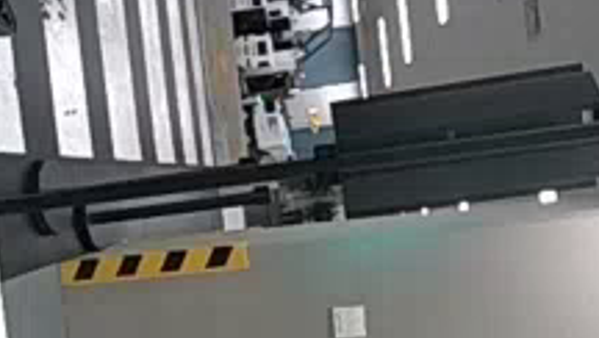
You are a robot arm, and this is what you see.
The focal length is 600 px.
Looking through the camera, the surface at column 62, row 223 is about 2.5 meters away.
The surface at column 42, row 231 is at a depth of 2.3 meters.
The distance from the camera to the surface at column 489, row 156 is 1.7 meters.
The real-world distance between the surface at column 42, row 231 and the surface at column 101, row 217 is approximately 0.5 meters.
The distance from the camera to the surface at column 12, row 162 comes out to 2.2 meters.
Seen from the camera, the surface at column 572, row 311 lies at a depth of 2.4 meters.
Subtracting the depth of the surface at column 317, row 259 from that of the surface at column 101, row 217 gives 0.4 meters.
